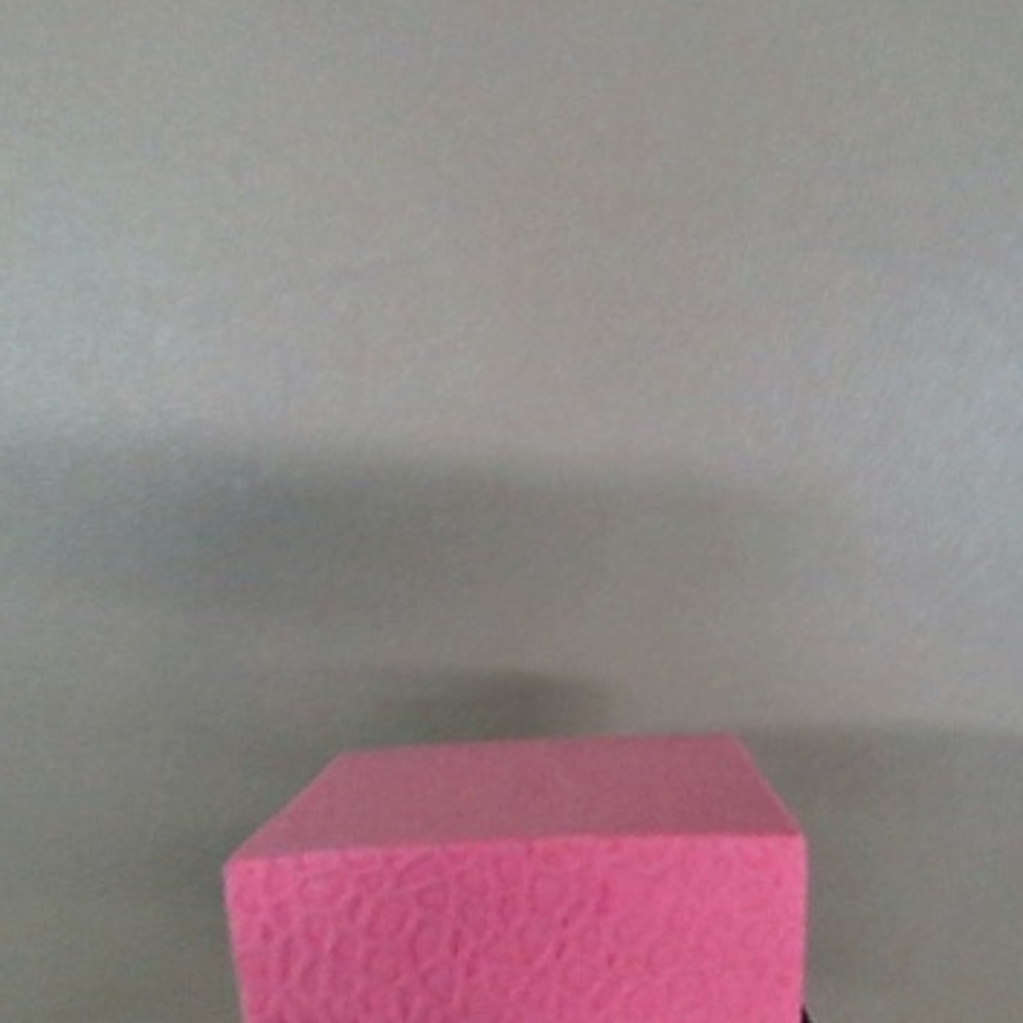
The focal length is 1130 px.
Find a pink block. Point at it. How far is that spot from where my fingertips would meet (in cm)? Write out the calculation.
Where the fingertips would meet: pixel (547, 995), depth ≈ 16.4 cm
Pink block: pixel (520, 951), depth ≈ 11.5 cm
Ahead = object depth − fingertip depth = 11.5 − 16.4 = -4.9 cm
Right of the fingertips ≈ 0.0 cm
Down from the fingertips ≈ -2.2 cm
Total distance = √(ahead² + right² + down²) = √((-4.9)² + 0.0² + (-2.2)²) = 5.4 cm
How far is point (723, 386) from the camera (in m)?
0.230
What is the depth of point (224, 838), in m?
0.250
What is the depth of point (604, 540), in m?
0.235
